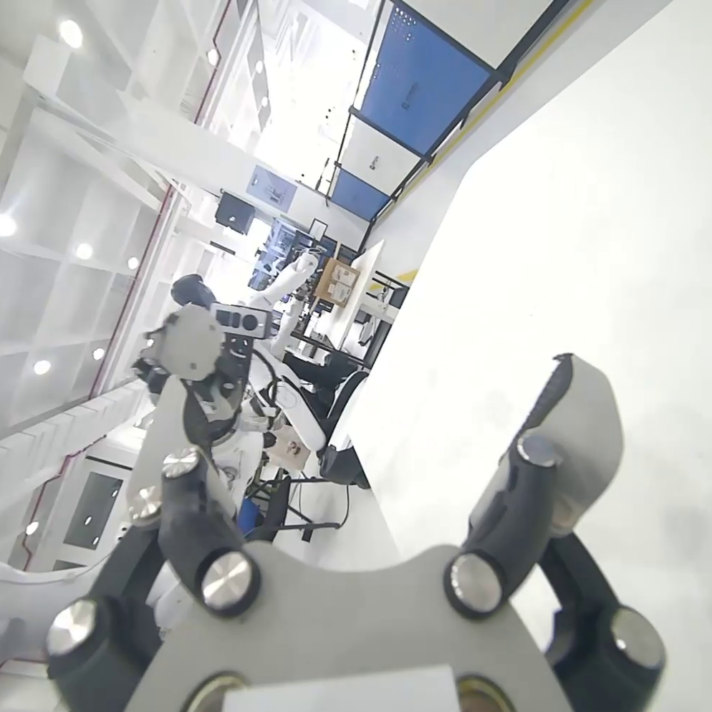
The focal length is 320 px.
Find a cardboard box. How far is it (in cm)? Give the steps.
Pixel: (337, 282)
Edges: (329, 301), (345, 264)
Size in the image = sqrt((345 - 329)^2 + (301 - 264)^2) = 40 px
Real size ≈ 23.3 cm
Distance from the camera = focal length * real size / size in the image = 320 * 23.3 / 40 = 186.4 cm
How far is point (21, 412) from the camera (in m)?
3.94
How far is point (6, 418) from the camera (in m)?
3.77
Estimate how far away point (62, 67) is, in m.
2.53
